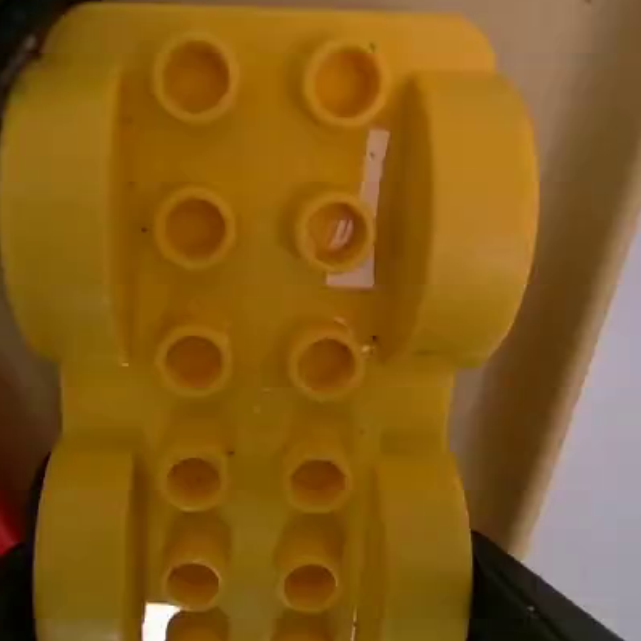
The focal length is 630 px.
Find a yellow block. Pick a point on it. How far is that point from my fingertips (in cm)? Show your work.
Where the fingertips would meet: at (248, 569), depth ≈ 9.5 cm
Yellow block: at (254, 471), depth ≈ 8.3 cm
Forward = object depth - fingertip depth = 8.3 - 9.5 = -1.2 cm
Right of the fingertips ≈ 0.1 cm
Down from the fingertips ≈ -1.7 cm
Distance = sqrt(forward^2 + right^2 + down^2) = sqrt((-1.2)^2 + 0.1^2 + (-1.7)^2) = 2.1 cm
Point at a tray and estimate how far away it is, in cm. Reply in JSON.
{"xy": [593, 31], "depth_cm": 8.7}
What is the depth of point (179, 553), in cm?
8.3
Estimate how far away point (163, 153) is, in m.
0.071
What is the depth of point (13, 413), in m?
0.105
